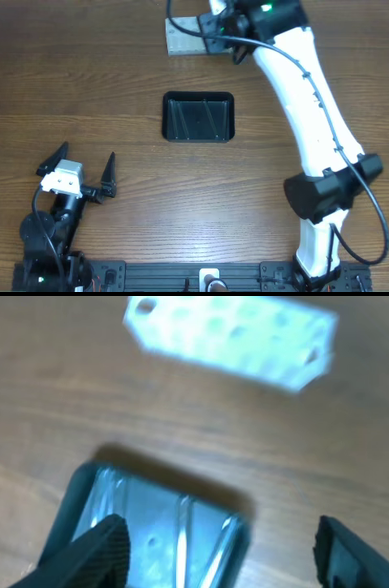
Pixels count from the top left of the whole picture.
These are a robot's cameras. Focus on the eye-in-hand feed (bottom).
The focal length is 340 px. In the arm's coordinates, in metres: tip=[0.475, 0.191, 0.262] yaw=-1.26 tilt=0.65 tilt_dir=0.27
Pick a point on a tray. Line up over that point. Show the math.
Tray: at (86, 514)
Where the gripper would land: (213, 498)
Offset right in the picture: about -0.132 m
Offset up in the picture: about -0.019 m
Picture right, in the arm's axes = (cos(yaw), sin(yaw)) = (cos(-1.26), sin(-1.26)) = (0.306, -0.952)
Picture up, in the arm's axes = (-sin(yaw), cos(yaw)) = (0.952, 0.306)
Move = offset right * picture right + offset up * picture up = -0.132 * (0.306, -0.952) + (-0.019) * (0.952, 0.306) = (-0.058, 0.120) m
Target = tip + move = (0.475, 0.191) + (-0.058, 0.120) = (0.417, 0.311) m
Length of the move = sqrt((-0.058)^2 + 0.120^2) = 0.133 m
Lined up already (within 0.02 m)? 0.133 >= 0.02, so no
